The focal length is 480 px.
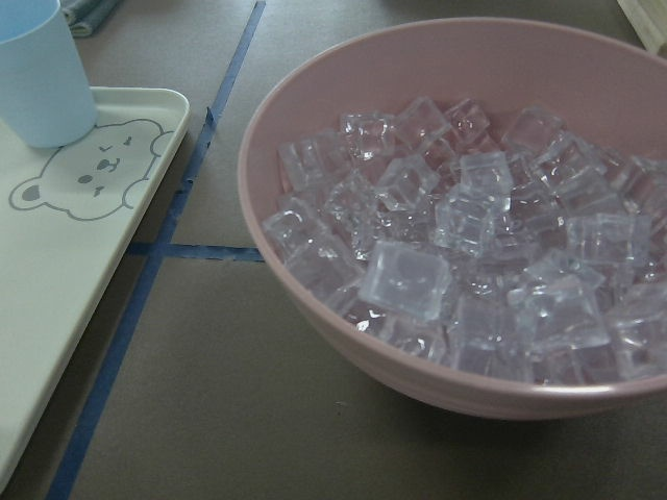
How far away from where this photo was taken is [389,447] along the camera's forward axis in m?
0.210

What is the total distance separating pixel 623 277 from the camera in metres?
0.189

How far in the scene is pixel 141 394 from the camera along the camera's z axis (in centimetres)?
23.2

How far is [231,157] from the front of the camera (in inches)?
13.28

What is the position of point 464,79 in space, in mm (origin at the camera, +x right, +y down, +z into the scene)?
(70, -94, 262)

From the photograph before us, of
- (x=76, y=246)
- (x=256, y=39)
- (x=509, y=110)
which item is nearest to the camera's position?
(x=509, y=110)

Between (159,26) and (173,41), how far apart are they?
1.39 inches

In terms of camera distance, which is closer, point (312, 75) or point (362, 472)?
point (362, 472)

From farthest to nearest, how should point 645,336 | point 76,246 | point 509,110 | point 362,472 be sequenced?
1. point 76,246
2. point 509,110
3. point 362,472
4. point 645,336

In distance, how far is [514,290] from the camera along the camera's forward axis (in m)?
0.185

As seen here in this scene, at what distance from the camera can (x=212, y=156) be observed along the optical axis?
33.9 cm

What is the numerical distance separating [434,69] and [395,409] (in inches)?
6.91

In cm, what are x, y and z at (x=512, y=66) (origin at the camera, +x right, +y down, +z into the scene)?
(9.3, -9.8, 25.3)

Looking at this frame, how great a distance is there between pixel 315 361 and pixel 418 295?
0.312ft

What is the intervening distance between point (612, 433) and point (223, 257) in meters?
0.212

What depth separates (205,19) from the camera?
470 mm

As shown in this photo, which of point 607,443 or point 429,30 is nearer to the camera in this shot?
point 607,443

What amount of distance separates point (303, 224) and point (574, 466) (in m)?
0.151

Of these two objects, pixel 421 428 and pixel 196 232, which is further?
pixel 196 232

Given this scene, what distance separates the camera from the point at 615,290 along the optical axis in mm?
187

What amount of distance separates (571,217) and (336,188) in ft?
0.346

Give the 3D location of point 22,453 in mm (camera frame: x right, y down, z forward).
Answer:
(-140, 90, 216)

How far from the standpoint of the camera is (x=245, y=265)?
27.7 centimetres
